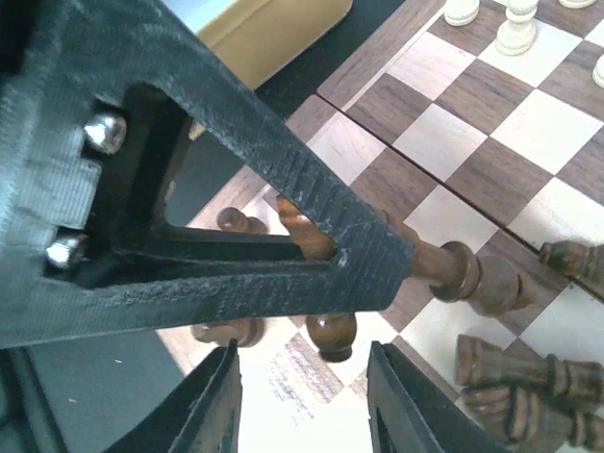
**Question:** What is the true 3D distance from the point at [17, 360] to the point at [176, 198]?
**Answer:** 14.8 cm

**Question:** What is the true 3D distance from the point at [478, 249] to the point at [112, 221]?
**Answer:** 13.7 cm

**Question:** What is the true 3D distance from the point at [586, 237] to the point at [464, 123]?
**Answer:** 6.7 cm

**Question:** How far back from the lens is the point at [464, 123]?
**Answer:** 18.2 cm

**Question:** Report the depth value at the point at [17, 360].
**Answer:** 25.6 cm

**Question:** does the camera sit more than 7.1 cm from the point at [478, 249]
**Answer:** yes

